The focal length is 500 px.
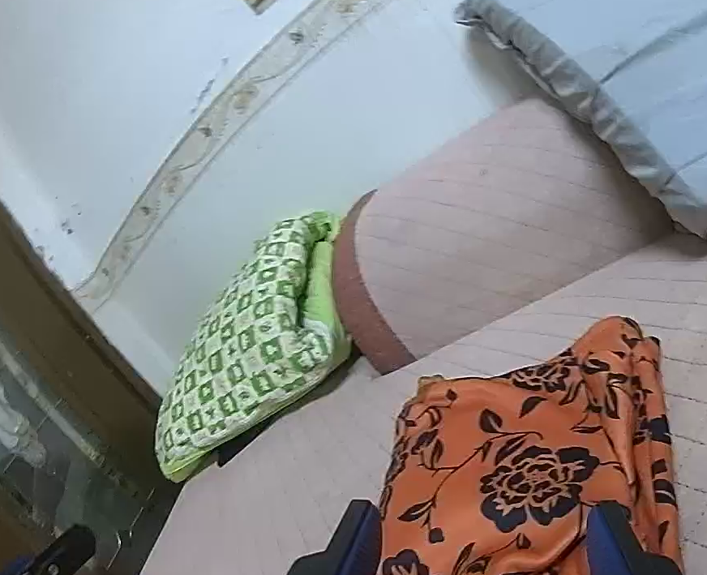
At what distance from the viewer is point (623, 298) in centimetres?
46.2

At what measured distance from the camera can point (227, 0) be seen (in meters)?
0.889

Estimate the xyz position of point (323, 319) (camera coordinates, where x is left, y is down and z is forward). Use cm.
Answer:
(4.8, 5.0, 77.7)

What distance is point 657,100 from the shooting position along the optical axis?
0.380m

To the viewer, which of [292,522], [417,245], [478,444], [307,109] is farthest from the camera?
[307,109]

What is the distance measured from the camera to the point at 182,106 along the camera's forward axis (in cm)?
102.1

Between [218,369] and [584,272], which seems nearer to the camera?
[584,272]

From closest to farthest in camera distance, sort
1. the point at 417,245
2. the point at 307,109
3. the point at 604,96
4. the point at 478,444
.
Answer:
the point at 478,444 → the point at 604,96 → the point at 417,245 → the point at 307,109

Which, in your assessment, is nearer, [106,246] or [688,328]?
[688,328]

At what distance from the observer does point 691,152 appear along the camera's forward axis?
0.357 meters

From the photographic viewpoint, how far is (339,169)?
0.963 meters

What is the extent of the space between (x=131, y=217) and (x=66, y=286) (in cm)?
35.8

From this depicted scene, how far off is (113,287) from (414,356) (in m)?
1.044

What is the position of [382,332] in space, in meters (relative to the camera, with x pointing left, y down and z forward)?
(-0.042, 0.064, 0.717)

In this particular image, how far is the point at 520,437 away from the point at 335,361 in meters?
0.475

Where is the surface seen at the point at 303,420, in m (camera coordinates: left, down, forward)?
(0.083, 0.207, 0.769)

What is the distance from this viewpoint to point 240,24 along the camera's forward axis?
2.953 ft

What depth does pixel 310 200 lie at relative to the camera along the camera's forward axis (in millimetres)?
1019

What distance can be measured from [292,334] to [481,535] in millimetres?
525

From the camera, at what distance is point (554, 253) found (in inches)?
22.10

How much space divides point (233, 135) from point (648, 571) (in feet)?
3.488

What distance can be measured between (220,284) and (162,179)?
0.980ft
